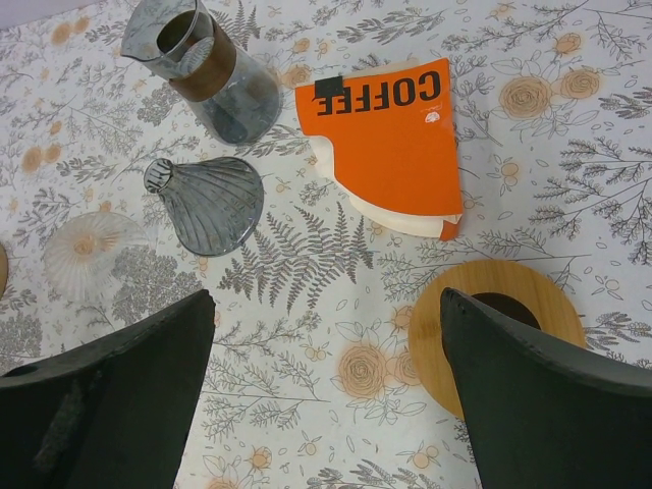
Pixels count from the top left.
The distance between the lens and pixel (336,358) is 34 centimetres.
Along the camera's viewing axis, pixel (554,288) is 28 centimetres out.
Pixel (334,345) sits 34 centimetres from the camera.
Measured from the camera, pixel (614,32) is 32 centimetres away.
